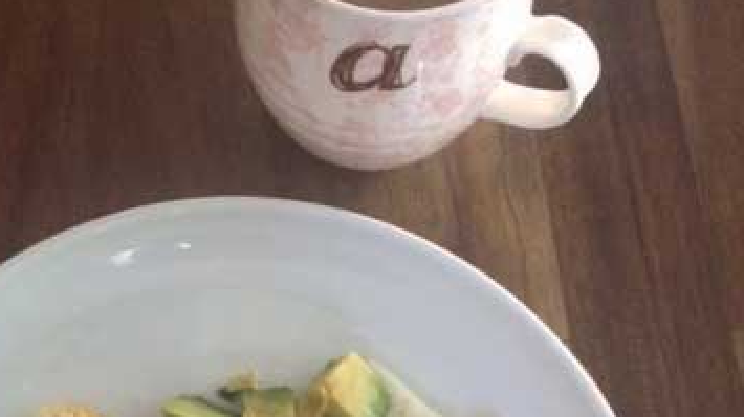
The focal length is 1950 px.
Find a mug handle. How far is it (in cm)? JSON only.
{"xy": [564, 59], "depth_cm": 56.7}
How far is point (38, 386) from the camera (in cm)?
60.2
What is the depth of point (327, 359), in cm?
60.5
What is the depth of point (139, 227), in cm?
60.3
